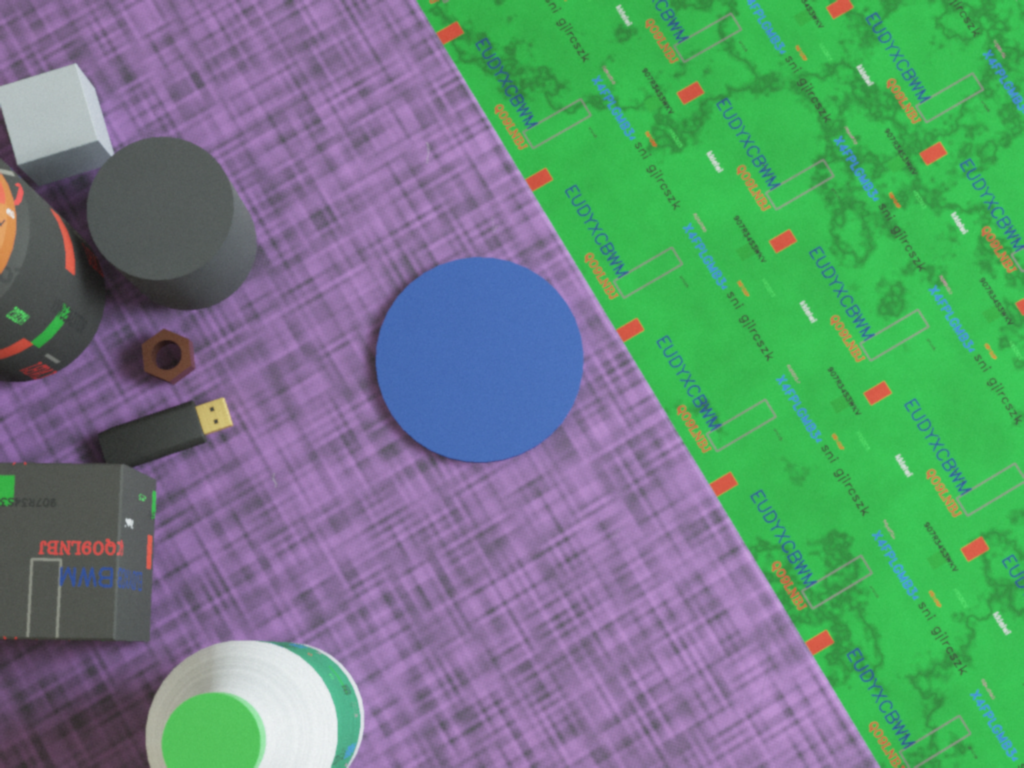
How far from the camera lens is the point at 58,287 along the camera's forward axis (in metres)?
0.676

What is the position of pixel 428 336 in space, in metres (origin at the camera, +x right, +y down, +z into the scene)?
(-0.034, -0.020, 0.746)

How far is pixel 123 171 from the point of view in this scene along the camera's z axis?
69.7cm

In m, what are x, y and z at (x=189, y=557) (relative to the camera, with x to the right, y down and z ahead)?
(-0.131, 0.071, 0.737)

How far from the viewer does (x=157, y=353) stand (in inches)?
29.51

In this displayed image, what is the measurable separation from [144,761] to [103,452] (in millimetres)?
125

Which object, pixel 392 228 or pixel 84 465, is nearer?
pixel 84 465

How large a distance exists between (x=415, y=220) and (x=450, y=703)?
0.655 ft

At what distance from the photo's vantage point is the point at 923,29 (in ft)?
5.420

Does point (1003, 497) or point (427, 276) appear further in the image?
point (1003, 497)

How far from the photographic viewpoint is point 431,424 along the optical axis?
74.1 cm

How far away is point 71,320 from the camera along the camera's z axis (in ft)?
2.320

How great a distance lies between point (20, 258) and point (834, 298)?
1.089 metres

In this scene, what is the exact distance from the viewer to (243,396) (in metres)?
0.747

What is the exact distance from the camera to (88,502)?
0.676 metres

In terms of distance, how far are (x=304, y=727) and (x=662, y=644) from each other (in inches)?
7.59
